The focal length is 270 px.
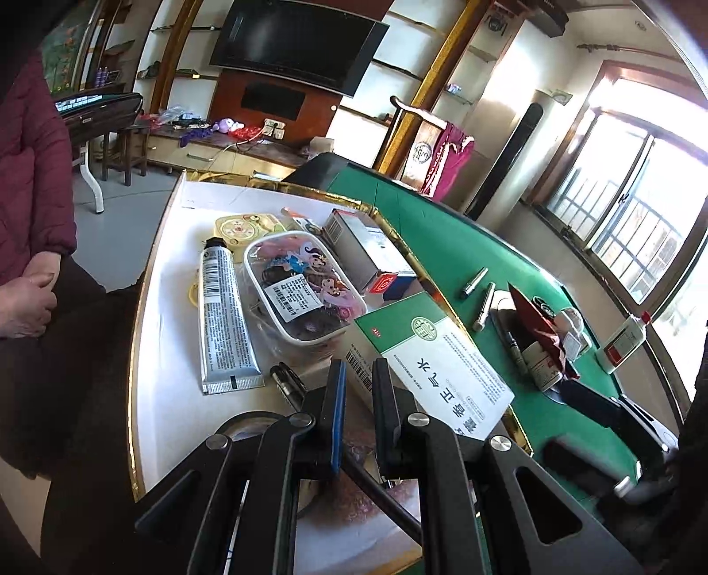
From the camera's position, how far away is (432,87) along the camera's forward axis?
4.696 ft

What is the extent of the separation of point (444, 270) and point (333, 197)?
7.48 inches

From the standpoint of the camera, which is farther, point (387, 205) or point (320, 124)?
point (320, 124)

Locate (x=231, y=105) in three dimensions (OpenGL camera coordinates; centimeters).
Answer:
(-94.5, 148.9, -152.3)

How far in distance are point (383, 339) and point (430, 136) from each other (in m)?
1.12

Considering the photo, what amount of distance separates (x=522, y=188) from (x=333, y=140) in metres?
1.42

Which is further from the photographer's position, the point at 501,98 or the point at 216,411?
the point at 501,98

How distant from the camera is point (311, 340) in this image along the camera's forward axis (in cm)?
14.9

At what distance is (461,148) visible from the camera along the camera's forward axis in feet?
3.28

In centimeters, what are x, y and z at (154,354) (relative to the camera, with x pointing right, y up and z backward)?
(-10.7, -2.9, -11.4)

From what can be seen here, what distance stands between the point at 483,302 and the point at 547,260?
1.58 metres

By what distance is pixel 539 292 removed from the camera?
53.4cm

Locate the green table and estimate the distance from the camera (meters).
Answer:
[478,248], 0.525 meters

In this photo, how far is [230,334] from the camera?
0.451ft

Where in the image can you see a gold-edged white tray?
[168,248]

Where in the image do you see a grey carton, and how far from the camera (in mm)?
(367, 248), 225 mm

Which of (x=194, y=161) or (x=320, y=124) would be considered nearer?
(x=194, y=161)

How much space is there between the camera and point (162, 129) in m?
1.31

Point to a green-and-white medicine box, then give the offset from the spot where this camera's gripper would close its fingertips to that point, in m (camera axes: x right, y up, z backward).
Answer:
[438,358], offset (0.046, 0.003, -0.009)

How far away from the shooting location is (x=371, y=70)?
55.55 inches

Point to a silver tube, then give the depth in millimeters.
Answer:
(224, 319), 139 millimeters

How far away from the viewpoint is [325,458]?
0.215ft
